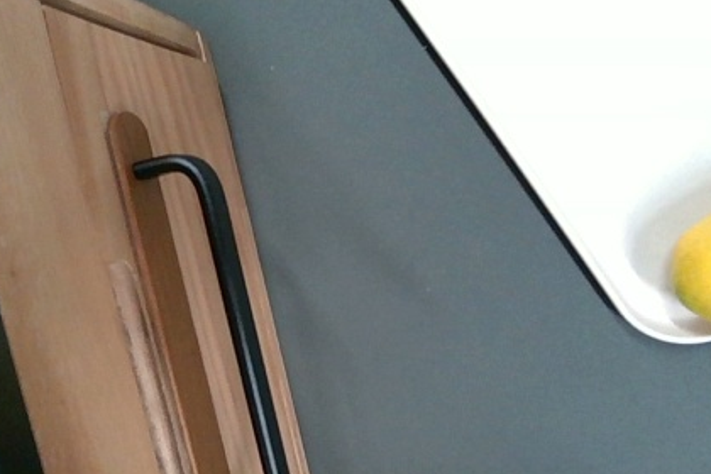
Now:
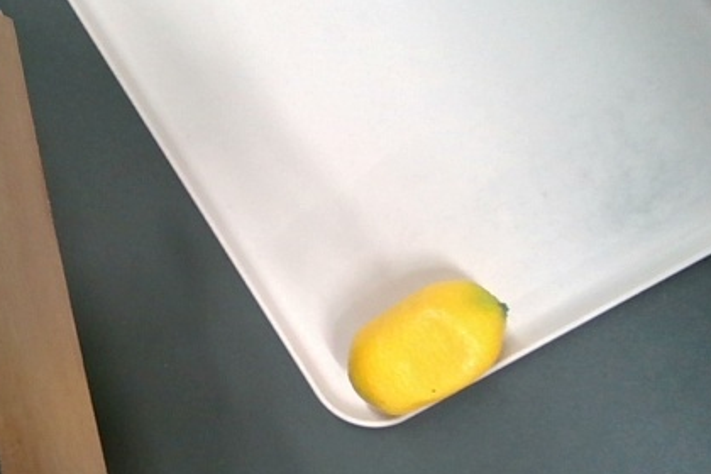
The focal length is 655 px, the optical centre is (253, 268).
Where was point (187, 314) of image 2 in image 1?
[454, 232]
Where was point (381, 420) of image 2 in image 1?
[694, 337]
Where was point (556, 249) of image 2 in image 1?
out of view
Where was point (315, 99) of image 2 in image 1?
out of view
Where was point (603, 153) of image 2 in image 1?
out of view
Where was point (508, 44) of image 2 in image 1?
out of view
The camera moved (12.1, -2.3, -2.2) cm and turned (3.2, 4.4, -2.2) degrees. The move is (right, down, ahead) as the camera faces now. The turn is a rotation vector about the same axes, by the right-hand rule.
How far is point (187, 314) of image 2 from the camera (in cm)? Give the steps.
In image 1: (454, 232)
Lens distortion: small
Corrected for the turn = (454, 232) rotated by (-3.2, -4.4, 2.2) degrees = (400, 276)
Parallax in x = 400 - 187 = 213 px
Pixels from centre = 400 - 253 = 147 px
Depth = (focal length · move right - pixels from centre · move ahead) / parallax = (655 · 12.1 - 147 · (-2.2)) / 213 = (7925.5 - (-323.4)) / 213 = 8248.9 / 213 = 38.7 cm
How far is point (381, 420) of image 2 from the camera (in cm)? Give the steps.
In image 1: (694, 337)
Lens distortion: small
Corrected for the turn = (694, 337) rotated by (-3.2, -4.4, 2.2) degrees = (624, 386)
Parallax in x = 624 - 381 = 243 px
Pixels from centre = 624 - 253 = 371 px
Depth = (focal length · move right - pixels from centre · move ahead) / parallax = (655 · 12.1 - 371 · (-2.2)) / 243 = (7925.5 - (-816.2)) / 243 = 8741.7 / 243 = 36.0 cm
